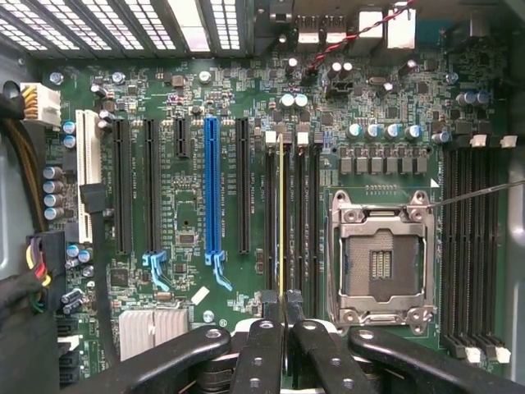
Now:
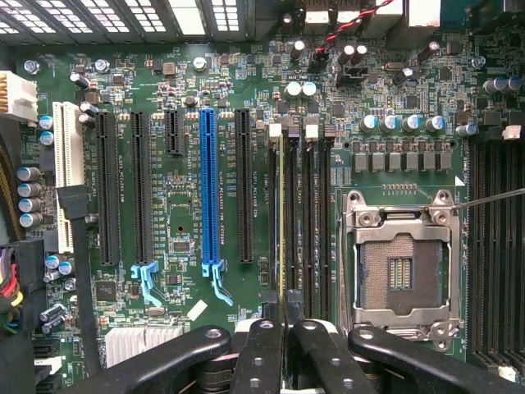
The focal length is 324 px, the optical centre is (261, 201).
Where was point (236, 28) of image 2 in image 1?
[237, 46]
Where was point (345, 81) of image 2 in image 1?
[333, 94]
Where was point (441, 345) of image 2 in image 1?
[417, 329]
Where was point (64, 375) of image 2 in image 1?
[81, 352]
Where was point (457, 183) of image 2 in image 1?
[432, 185]
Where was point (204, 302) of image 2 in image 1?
[206, 288]
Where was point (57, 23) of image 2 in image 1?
[81, 42]
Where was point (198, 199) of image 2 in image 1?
[202, 197]
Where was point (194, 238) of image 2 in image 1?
[198, 231]
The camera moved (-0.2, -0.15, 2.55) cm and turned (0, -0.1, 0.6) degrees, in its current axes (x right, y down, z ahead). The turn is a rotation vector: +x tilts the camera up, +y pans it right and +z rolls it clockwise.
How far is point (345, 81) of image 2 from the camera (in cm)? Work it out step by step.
In image 1: (333, 94)
Lens distortion: small
Corrected for the turn = (333, 94) rotated by (0, 0.1, -0.6) degrees = (332, 93)
Shift in x = 332 - 345 = -13 px
Pixels from centre = 332 - 261 = 71 px
Depth = (focal length * move right - pixels from centre * move ahead) / shift = (324 * (-0.2) - 71 * 2.55) / (-13) = (-64.8 - 181.05) / (-13) = -245.85 / (-13) = 18.9 cm
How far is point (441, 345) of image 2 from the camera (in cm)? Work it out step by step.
In image 1: (417, 329)
Lens distortion: small
Corrected for the turn = (417, 329) rotated by (0, 0.1, -0.6) degrees = (419, 327)
Shift in x = 419 - 441 = -22 px
Pixels from centre = 419 - 261 = 158 px
Depth = (focal length * move right - pixels from centre * move ahead) / shift = (324 * (-0.2) - 158 * 2.55) / (-22) = (-64.8 - 402.9) / (-22) = -467.7 / (-22) = 21.3 cm
